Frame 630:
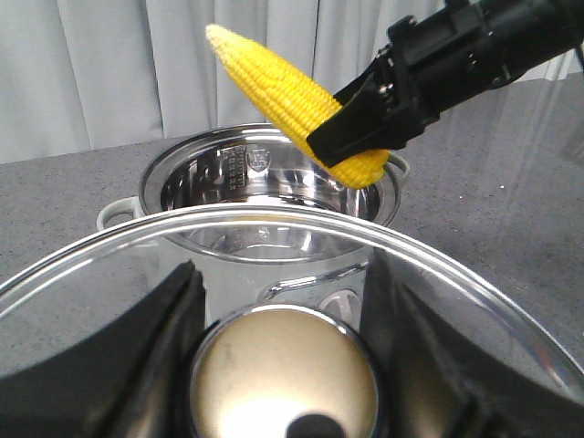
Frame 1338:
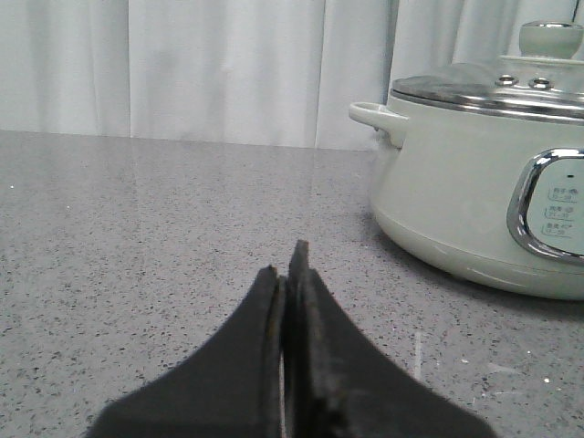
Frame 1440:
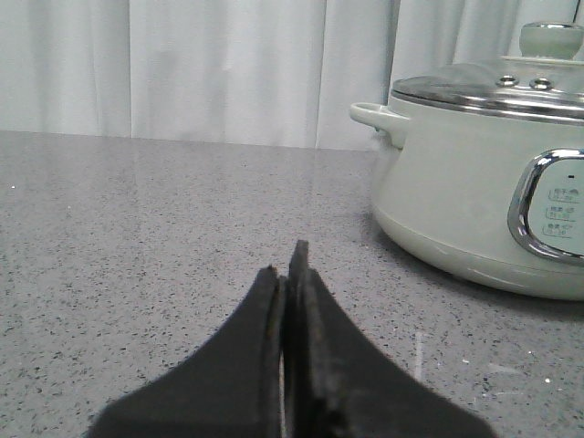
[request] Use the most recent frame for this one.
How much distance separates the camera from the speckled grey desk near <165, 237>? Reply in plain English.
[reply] Its depth is about 396 mm.
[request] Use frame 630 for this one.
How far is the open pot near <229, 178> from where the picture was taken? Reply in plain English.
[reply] Maybe 504 mm.
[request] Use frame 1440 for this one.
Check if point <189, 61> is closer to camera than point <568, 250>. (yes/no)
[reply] no
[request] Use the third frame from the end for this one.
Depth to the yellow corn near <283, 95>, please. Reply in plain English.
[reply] It's 344 mm away.
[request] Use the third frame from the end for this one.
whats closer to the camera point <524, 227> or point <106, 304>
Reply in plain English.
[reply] It's point <106, 304>.
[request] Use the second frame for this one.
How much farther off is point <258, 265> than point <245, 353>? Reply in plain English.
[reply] 279 mm.
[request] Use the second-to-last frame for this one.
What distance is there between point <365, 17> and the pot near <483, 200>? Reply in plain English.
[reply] I'd say 504 mm.
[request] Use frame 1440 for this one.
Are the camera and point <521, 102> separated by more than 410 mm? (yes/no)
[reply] no
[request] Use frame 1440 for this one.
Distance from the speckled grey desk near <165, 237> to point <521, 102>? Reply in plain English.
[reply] The distance is about 295 mm.
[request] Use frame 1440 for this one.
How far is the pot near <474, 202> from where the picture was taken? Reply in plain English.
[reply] Its depth is about 305 mm.
